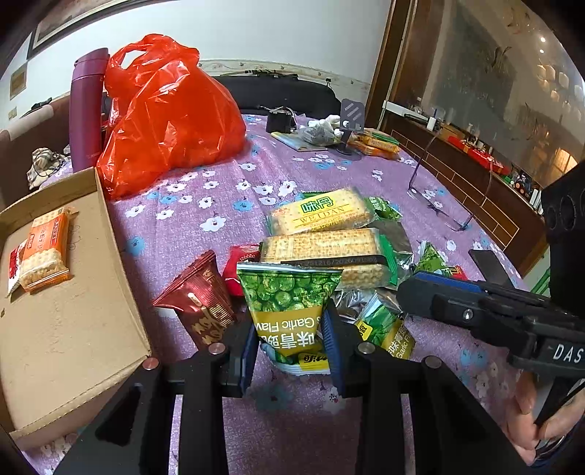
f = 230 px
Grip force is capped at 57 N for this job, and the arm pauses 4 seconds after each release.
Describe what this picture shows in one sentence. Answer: A black gripper holds a green and gold packet over a table with a purple floral cloth, with other snack packets scattered around and a beige bin on the left.
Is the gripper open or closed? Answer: The gripper is closed on a packet.
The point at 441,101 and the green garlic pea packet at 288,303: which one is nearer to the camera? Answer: The green garlic pea packet at 288,303
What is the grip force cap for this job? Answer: The grip force is capped at 57 N.
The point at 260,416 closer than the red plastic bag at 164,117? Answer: Yes
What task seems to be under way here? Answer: Snack packets seem to be getting moved from the table into a bin.
